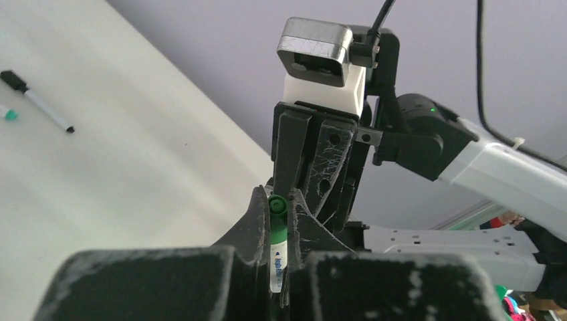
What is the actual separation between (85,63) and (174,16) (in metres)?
0.308

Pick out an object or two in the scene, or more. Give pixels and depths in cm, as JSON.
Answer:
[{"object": "green cap", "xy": [278, 217], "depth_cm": 10.4}]

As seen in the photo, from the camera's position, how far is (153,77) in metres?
0.499

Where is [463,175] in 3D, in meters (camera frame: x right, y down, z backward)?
(0.165, 0.013, -0.264)

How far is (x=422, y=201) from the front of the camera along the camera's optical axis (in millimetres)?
686

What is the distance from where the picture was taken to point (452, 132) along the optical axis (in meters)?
0.247

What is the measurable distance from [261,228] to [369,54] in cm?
13.2

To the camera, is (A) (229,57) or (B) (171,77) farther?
(A) (229,57)

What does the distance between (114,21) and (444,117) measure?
565 millimetres

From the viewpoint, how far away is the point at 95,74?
418mm

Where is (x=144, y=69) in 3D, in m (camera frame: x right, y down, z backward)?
(-0.245, -0.161, -0.497)

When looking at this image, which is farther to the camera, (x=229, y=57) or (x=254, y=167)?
(x=229, y=57)

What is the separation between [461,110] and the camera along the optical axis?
55.9 centimetres

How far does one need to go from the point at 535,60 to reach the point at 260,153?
1.695ft

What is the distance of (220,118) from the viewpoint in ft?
1.843

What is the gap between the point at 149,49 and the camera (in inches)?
21.07

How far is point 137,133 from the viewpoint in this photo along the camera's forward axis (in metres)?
0.410

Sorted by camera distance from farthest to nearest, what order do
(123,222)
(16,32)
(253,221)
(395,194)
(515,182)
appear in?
(395,194)
(16,32)
(123,222)
(515,182)
(253,221)
